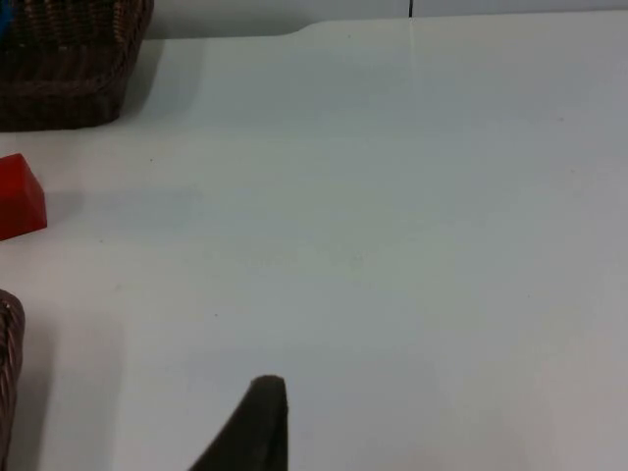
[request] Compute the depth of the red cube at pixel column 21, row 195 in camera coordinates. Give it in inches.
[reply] approx. 19.7 in
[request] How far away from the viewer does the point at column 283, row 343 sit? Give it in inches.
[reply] approx. 17.6 in
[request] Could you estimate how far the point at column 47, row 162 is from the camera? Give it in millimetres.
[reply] approx. 591 mm
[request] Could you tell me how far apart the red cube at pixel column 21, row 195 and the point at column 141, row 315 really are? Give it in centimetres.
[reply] approx. 14.8 cm
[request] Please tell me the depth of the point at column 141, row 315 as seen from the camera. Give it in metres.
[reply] approx. 0.470 m
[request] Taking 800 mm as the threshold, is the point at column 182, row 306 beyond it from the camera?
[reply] no
